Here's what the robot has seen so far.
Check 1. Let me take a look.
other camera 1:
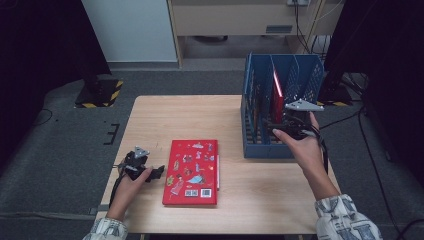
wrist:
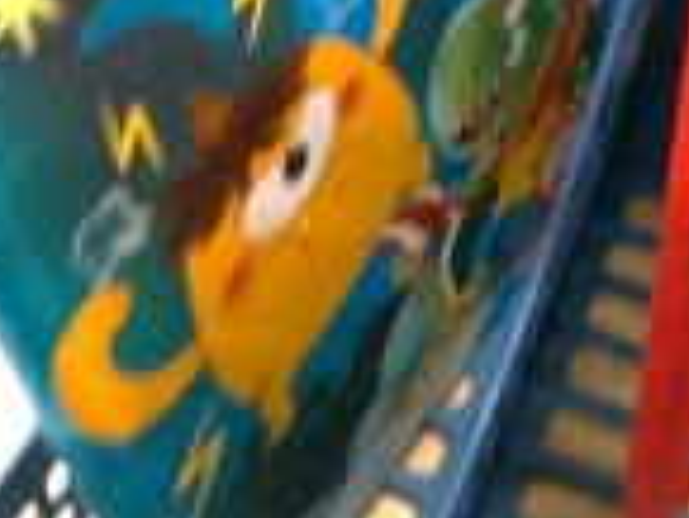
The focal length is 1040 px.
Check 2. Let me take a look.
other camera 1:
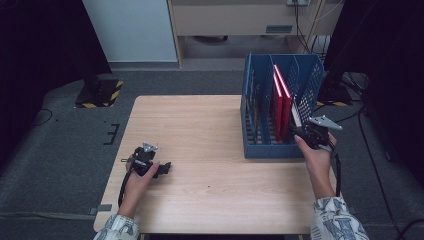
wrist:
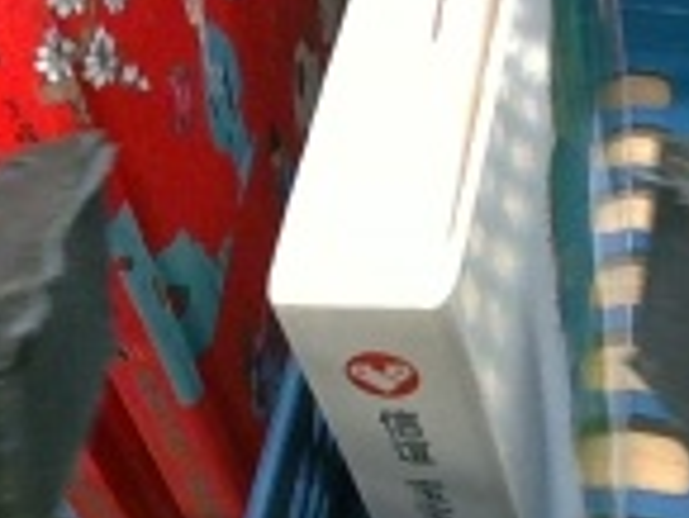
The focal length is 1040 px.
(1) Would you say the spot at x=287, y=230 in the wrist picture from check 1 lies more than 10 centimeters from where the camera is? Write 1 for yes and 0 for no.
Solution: 1
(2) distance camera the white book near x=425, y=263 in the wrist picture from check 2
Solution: 8.6 centimeters
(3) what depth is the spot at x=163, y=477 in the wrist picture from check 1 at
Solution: 21.1 centimeters
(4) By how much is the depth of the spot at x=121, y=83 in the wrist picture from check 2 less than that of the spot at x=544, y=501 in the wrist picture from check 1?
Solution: 18.7 centimeters
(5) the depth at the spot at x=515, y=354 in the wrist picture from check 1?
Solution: 23.6 centimeters
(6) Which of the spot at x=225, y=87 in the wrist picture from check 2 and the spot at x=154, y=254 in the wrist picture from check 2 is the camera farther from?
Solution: the spot at x=225, y=87 in the wrist picture from check 2
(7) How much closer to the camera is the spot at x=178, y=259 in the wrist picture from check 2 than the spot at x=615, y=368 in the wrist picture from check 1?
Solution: 19.4 centimeters
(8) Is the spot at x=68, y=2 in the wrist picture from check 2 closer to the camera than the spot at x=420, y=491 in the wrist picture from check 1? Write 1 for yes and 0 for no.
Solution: 1
